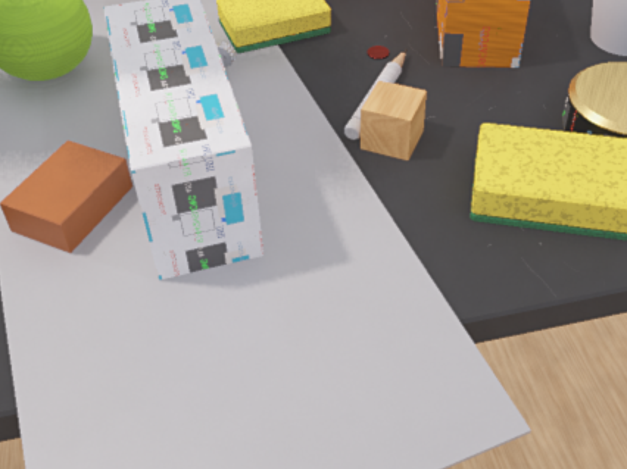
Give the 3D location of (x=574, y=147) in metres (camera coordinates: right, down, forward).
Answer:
(0.175, -0.058, 0.522)

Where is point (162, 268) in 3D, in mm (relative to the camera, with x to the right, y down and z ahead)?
(-90, 20, 485)

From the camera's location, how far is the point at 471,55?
63.1 centimetres

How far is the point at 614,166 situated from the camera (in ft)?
1.665

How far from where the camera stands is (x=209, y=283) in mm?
489

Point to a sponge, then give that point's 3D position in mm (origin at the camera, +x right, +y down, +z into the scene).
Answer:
[558, 181], at (157, -34, 500)

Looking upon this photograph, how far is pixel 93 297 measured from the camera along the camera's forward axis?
48.5cm

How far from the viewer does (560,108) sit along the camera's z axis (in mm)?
600

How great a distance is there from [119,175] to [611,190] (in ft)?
1.043

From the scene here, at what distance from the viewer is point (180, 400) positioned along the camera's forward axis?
434mm

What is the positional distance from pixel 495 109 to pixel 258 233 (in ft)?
0.750

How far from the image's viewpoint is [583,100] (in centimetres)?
54.9

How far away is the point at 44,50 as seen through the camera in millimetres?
593
